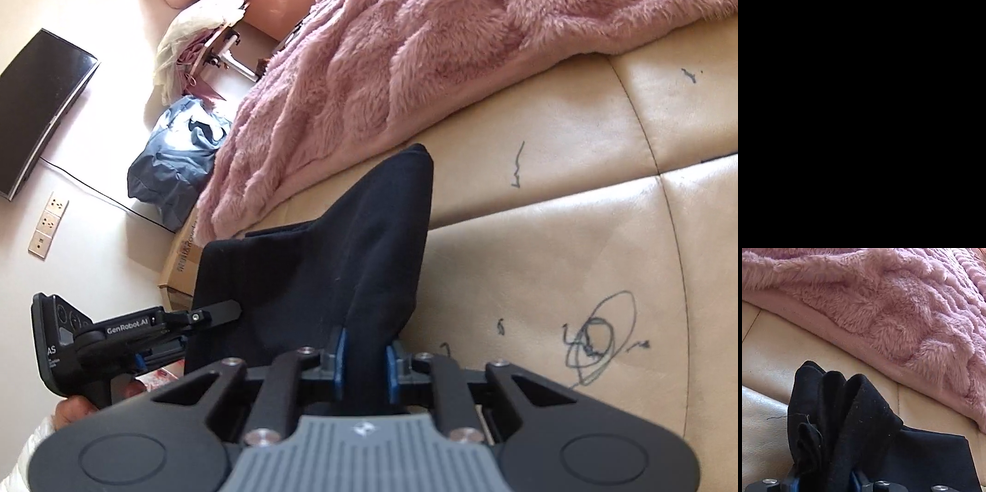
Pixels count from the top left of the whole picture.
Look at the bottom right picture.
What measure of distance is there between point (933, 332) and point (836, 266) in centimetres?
17.9

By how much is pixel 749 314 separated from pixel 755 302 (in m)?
0.016

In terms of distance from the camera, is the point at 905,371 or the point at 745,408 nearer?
the point at 745,408

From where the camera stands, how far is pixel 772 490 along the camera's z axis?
9.0 cm

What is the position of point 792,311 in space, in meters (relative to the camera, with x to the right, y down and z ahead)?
(-0.076, -0.065, 0.276)

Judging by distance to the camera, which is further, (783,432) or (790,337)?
(790,337)

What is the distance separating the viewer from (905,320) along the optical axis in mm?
359

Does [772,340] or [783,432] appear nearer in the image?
[783,432]

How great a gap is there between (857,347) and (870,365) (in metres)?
0.029

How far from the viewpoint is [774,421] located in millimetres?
203

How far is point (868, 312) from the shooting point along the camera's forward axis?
1.052 feet

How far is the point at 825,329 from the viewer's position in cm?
29.3

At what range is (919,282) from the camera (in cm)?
40.2

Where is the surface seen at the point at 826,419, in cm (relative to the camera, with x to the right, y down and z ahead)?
(-2.2, 3.0, 15.6)

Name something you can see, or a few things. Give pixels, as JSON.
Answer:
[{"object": "black pants", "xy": [849, 420]}]

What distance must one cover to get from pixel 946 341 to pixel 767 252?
0.280 m

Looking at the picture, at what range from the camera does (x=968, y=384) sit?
410 millimetres

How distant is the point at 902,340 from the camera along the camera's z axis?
34.3 cm
